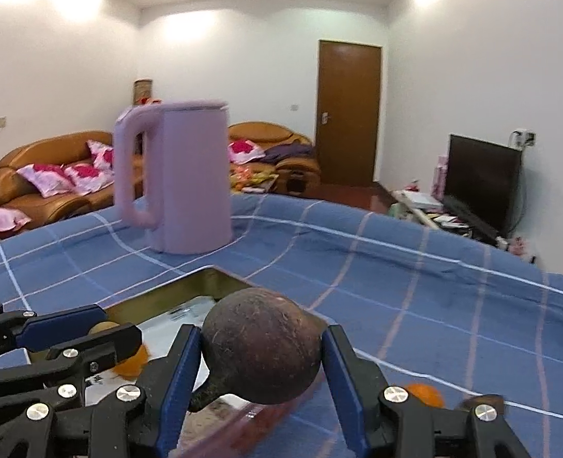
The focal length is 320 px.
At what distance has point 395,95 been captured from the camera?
356.0 cm

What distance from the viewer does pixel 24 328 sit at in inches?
4.50

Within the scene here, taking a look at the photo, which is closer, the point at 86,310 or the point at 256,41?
the point at 86,310

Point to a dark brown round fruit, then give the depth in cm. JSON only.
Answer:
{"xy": [262, 352], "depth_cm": 10.0}

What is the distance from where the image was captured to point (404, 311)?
326 millimetres

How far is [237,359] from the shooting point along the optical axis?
99mm

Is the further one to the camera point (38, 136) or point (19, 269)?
point (38, 136)

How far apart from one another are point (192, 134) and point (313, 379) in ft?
1.188

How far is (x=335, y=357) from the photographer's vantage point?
9.5cm

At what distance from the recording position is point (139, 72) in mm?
3959

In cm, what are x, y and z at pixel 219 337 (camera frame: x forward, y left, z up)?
(10.5, 2.1, -3.8)

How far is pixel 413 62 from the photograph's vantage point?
2.866 m

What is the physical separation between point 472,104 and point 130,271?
2.292 m

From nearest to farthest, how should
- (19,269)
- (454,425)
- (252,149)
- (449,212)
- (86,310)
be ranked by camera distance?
(454,425) < (86,310) < (19,269) < (449,212) < (252,149)

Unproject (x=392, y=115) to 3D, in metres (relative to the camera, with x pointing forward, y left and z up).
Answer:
(3.779, -1.448, 1.478)

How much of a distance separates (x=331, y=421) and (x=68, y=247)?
0.418m

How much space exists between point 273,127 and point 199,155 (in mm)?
3716

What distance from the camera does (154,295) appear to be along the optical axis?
262 mm
